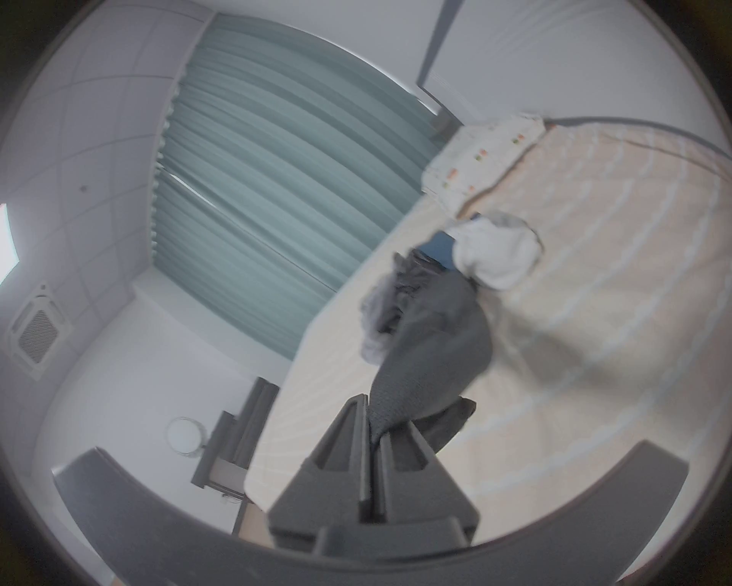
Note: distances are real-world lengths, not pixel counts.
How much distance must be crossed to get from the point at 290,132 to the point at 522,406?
182.1 centimetres

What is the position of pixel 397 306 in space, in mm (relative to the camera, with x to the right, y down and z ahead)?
(79, 32, 485)

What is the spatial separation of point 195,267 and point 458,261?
9.505 feet

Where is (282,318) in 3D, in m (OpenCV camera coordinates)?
(-1.035, 0.309, 2.341)

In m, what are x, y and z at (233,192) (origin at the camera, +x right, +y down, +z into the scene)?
(-1.195, -0.915, 1.457)

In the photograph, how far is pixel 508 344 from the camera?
0.803 ft

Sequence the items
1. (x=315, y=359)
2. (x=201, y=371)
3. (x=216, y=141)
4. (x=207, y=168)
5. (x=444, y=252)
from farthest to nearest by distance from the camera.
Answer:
(x=201, y=371), (x=207, y=168), (x=216, y=141), (x=315, y=359), (x=444, y=252)

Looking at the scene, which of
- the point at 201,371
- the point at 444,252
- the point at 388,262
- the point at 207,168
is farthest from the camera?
the point at 201,371

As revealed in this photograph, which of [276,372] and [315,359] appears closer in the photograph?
[315,359]

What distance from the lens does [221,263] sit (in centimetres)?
193.9

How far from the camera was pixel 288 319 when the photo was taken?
7.696 feet

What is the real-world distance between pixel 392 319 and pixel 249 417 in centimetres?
267.2

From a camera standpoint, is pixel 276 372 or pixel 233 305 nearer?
pixel 233 305

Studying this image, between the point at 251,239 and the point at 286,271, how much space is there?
483mm

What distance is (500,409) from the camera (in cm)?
20.3

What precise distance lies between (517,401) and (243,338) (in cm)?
316.1

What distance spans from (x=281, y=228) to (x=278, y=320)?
1245 millimetres

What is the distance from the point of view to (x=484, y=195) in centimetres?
49.0

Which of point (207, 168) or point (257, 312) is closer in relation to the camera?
point (207, 168)

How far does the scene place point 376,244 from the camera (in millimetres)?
1647

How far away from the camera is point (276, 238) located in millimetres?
1707

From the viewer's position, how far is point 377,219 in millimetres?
1523

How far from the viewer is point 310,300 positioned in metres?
2.11
